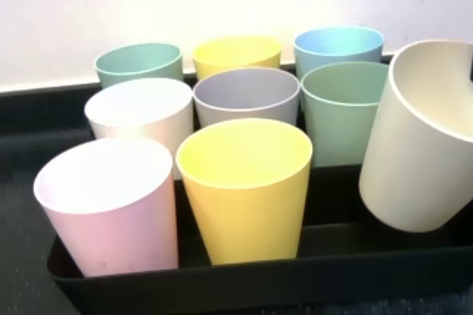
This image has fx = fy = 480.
Prompt: To move the view from the yellow cup located at (242, 159) over to the pink cup located at (78, 181), should the camera pan right or left?
Response: left

Prompt: To slide the tray located at (363, 261) to the horizontal centre of the photo, which way should it move, left or right?
Response: left

Prompt: If a spotlight crossed the photo starting at the right edge, would it light the tray located at (363, 261) before or after lighting the centre?
Response: before

Prompt: Seen from the camera, in which direction would pushing the pink cup located at (78, 181) sideways never bring it nearer to the yellow cup located at (242, 159): left or right?
Response: left

